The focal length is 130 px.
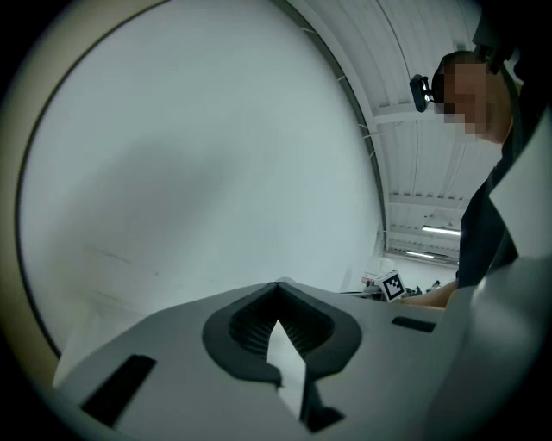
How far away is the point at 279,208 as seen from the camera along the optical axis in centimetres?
50.5

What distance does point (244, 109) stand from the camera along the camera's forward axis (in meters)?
0.35

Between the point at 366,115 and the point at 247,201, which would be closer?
the point at 247,201

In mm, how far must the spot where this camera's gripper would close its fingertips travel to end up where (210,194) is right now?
315

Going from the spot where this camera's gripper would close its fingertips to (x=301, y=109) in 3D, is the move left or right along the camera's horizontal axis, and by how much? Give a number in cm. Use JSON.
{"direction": "right", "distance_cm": 11.6}

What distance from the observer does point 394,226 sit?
3.44 meters

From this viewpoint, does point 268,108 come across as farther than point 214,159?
Yes

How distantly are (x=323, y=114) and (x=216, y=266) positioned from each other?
0.99 meters

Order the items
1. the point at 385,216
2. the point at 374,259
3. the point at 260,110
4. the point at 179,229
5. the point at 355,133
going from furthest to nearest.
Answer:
the point at 385,216 → the point at 355,133 → the point at 374,259 → the point at 260,110 → the point at 179,229

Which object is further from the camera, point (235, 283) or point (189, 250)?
point (235, 283)

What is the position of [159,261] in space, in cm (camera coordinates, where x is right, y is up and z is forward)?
(-29.4, -10.4, 25.4)

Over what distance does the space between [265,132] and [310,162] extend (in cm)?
29.2

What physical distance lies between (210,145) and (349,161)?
112.1 cm

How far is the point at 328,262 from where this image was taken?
86.1 cm

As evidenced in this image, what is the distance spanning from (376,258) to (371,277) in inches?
6.86

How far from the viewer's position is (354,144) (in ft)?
3.63

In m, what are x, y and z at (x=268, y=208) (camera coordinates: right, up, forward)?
(-0.028, 0.044, 0.468)

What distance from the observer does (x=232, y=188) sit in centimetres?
37.0

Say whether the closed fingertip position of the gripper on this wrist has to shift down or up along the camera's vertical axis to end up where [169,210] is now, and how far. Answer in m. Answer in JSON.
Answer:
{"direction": "up", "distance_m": 0.077}

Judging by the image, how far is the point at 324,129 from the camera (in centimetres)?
68.9

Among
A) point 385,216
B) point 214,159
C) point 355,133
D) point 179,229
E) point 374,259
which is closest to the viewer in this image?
point 179,229

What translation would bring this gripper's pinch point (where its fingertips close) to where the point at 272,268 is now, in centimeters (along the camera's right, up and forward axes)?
(-2.6, -14.2, 39.9)

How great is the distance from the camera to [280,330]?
50.4 centimetres

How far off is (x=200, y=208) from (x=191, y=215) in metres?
0.03

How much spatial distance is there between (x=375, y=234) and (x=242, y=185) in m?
3.11

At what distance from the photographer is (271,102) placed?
41.4cm

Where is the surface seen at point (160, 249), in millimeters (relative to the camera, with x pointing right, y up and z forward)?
(-285, -72, 257)
